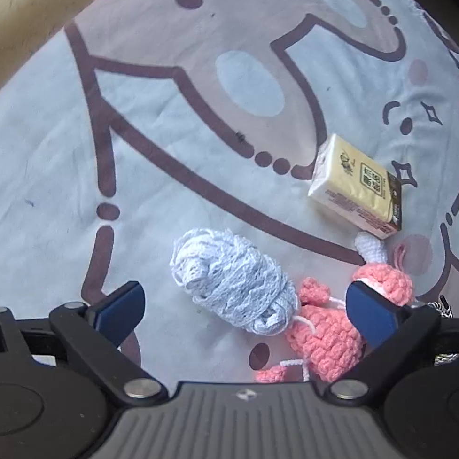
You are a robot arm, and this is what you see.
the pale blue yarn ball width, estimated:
47 millimetres.
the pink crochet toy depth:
210 millimetres.
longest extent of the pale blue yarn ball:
84 millimetres.
